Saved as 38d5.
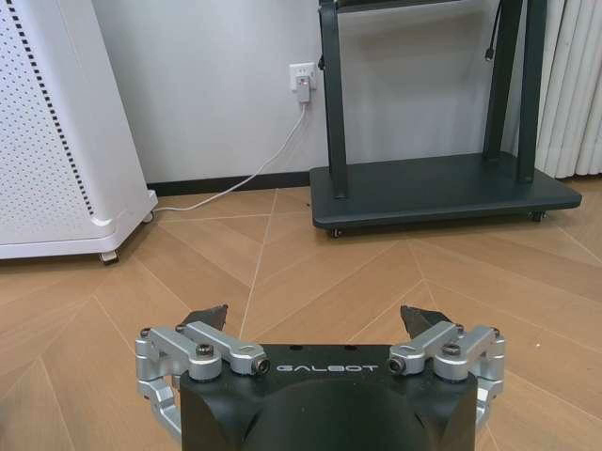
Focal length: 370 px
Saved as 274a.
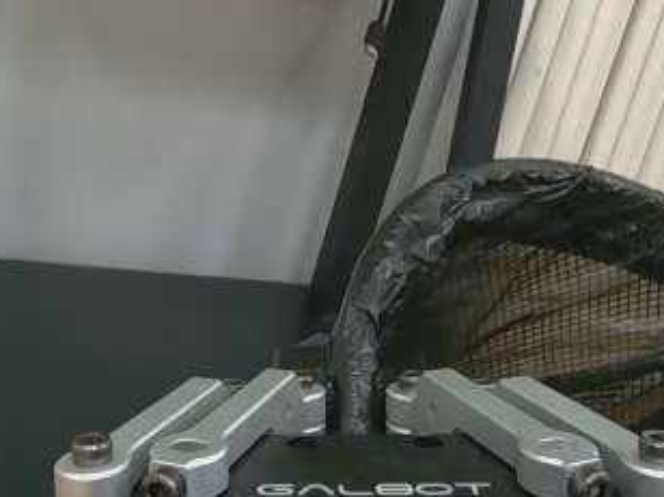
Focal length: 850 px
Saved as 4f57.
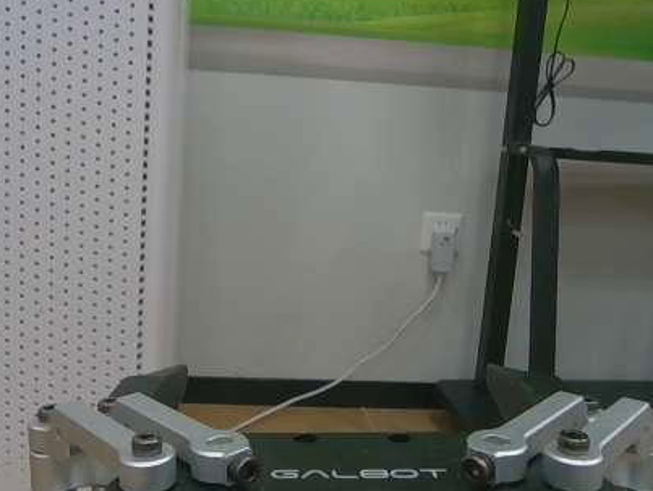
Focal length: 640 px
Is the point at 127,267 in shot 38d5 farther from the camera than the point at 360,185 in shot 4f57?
No
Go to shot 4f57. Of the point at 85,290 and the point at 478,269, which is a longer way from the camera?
point at 478,269
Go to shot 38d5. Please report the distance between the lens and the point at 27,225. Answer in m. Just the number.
0.939
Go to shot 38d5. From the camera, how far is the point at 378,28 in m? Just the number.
1.152
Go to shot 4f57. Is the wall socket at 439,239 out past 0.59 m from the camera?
Yes
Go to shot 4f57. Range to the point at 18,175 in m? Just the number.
0.711
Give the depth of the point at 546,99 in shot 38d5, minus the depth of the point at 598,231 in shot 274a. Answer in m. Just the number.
0.799
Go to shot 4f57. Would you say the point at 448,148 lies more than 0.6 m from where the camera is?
Yes
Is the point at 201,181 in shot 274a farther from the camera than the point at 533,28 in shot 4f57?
No
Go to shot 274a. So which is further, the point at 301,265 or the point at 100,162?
point at 301,265
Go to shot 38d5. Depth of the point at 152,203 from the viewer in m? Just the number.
1.218
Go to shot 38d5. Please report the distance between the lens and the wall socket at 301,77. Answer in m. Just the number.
1.205
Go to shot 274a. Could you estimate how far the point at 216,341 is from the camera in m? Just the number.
0.862
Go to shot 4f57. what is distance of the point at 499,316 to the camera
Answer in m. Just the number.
1.239
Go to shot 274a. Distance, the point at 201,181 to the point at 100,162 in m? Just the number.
0.121
